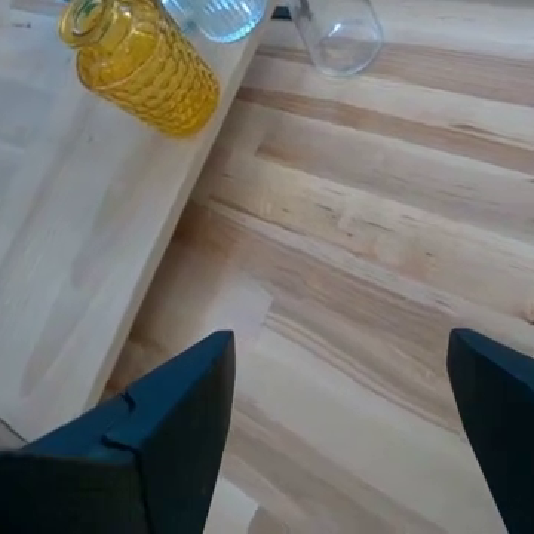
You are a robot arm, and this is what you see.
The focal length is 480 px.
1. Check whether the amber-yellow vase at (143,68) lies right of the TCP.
No
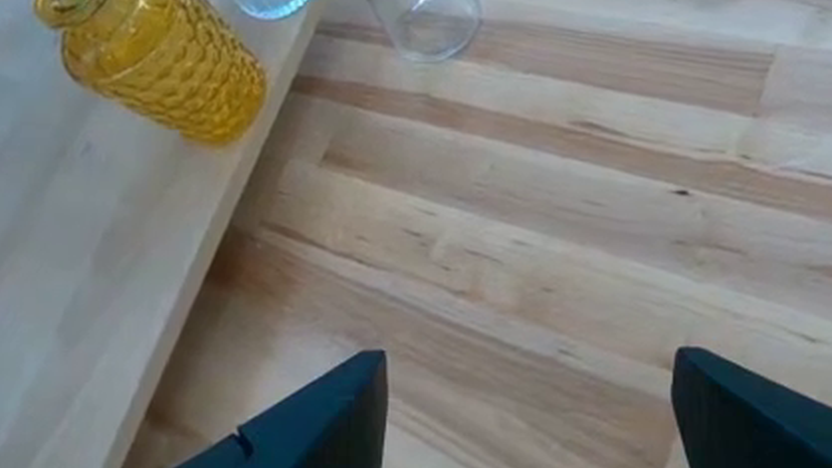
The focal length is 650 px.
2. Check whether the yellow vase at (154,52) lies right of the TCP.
No
